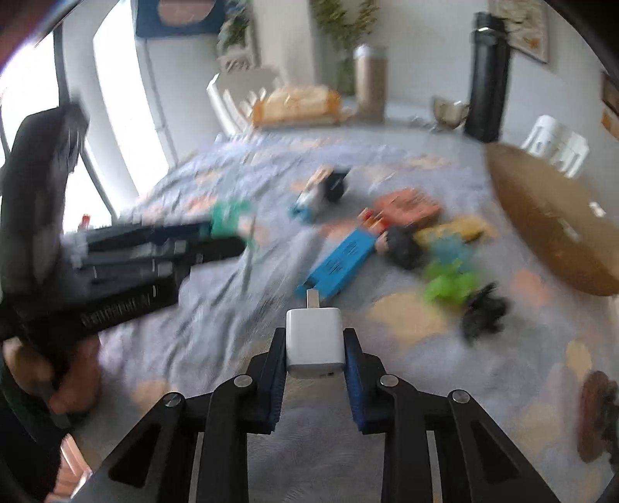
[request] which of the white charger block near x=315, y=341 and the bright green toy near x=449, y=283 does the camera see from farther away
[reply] bright green toy
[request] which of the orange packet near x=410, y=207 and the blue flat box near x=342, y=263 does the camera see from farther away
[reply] orange packet
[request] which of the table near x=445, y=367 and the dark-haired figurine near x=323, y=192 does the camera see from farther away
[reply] dark-haired figurine
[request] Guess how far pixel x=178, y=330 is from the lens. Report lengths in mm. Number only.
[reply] 155
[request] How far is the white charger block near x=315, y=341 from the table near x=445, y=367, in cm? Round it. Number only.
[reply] 9
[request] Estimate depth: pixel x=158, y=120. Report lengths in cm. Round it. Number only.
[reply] 69
